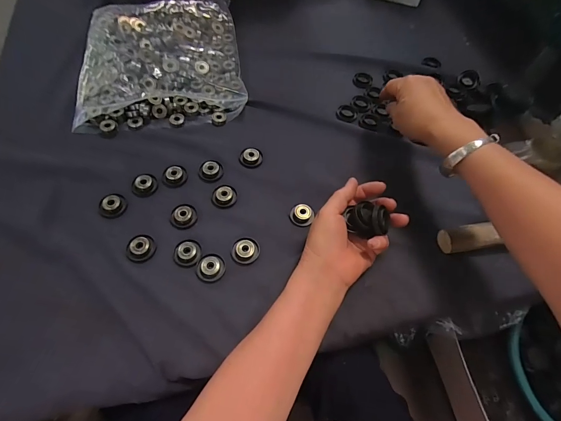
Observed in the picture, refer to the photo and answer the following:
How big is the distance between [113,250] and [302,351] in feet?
0.799

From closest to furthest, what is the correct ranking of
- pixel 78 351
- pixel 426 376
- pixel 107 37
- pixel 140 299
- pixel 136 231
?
pixel 78 351 < pixel 140 299 < pixel 136 231 < pixel 107 37 < pixel 426 376

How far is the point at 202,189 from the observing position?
42.7 centimetres

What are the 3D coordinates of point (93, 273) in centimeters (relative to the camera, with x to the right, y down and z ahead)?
(-20.6, 6.9, 34.8)

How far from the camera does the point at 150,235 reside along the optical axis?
390 mm

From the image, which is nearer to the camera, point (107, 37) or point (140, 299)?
point (140, 299)

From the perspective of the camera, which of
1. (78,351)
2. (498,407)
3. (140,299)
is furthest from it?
(498,407)

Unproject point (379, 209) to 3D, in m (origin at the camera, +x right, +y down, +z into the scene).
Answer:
(0.104, -0.001, 0.335)

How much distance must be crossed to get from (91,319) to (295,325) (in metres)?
0.203

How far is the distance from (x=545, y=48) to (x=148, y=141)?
56.9cm

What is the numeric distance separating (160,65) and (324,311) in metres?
0.439

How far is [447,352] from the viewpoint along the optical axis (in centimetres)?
63.3

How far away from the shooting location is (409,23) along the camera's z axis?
26.40 inches

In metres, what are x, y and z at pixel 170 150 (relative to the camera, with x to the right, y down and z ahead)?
(-0.157, -0.085, 0.451)

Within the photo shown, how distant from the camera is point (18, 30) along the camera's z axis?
0.590 m

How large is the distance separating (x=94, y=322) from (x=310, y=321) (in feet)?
0.703

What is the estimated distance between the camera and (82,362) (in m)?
0.302

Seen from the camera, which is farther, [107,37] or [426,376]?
[426,376]

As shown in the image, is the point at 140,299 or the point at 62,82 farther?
the point at 62,82

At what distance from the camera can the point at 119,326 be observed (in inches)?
12.64

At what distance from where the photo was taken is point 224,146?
0.464 metres

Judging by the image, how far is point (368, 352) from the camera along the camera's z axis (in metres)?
0.437

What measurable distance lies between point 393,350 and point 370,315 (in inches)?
14.63
